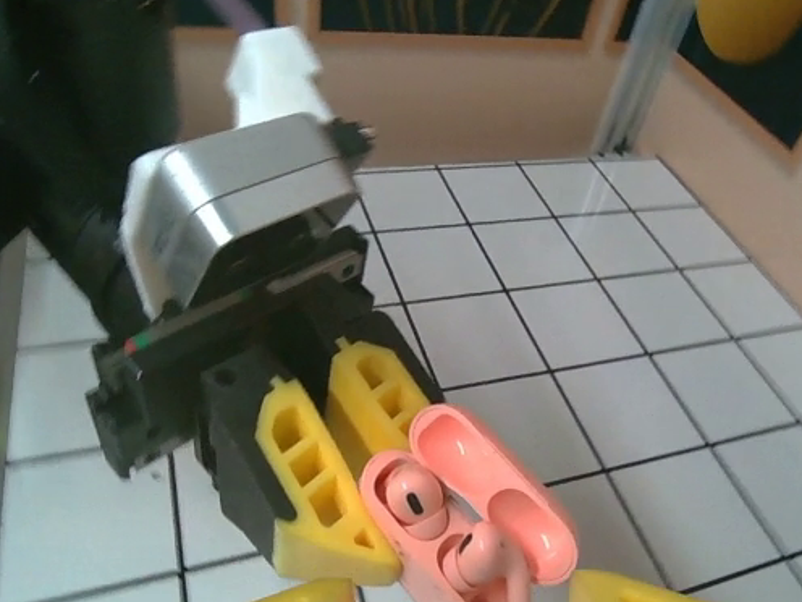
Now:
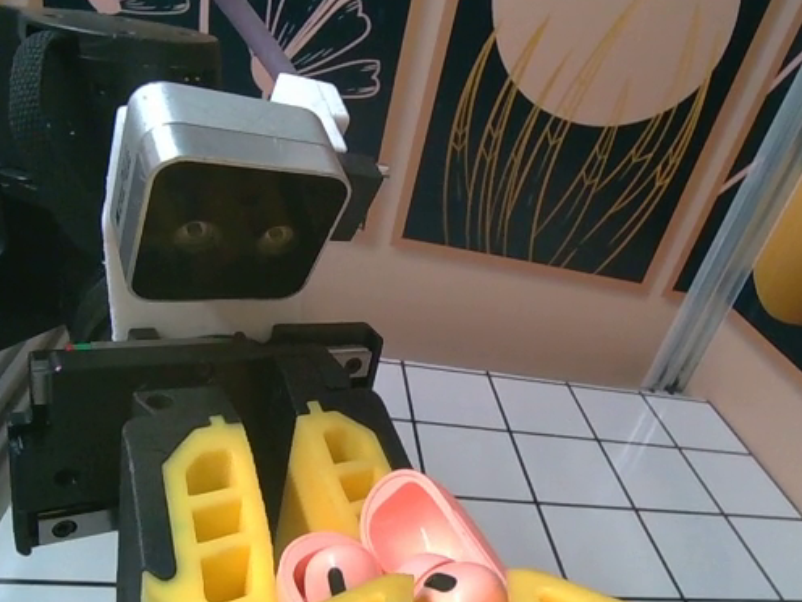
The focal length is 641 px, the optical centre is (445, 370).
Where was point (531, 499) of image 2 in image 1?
[500, 287]
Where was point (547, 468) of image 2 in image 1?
[510, 254]
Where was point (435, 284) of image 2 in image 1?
[365, 77]
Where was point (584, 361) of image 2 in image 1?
[531, 135]
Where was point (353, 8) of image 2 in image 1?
out of view
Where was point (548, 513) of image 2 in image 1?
[519, 298]
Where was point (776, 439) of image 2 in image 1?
[724, 186]
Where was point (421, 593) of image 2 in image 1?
moved
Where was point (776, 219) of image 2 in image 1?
out of view
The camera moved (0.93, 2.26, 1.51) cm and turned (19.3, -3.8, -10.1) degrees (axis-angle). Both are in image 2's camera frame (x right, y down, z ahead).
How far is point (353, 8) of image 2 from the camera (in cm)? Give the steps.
Same point in image 1: out of view, so can't triangulate
Depth ≈ 58.0 cm
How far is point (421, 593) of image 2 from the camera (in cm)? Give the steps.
Same point in image 1: it moved, so can't triangulate
Depth ≈ 9.0 cm
